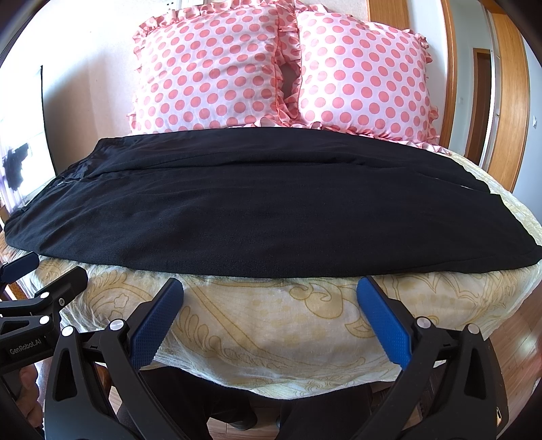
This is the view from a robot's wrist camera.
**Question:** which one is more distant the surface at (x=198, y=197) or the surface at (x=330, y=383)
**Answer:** The surface at (x=198, y=197).

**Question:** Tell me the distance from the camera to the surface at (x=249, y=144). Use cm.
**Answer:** 34.4 cm.

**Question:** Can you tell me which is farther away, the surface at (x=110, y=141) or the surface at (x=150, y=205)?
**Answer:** The surface at (x=110, y=141).

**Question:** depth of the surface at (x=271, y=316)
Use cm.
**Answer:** 9.9 cm.

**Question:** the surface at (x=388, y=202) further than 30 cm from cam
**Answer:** Nope.

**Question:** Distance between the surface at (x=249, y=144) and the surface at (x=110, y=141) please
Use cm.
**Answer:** 45.5 cm.

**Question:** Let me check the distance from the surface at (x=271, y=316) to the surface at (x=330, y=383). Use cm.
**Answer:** 7.5 cm.

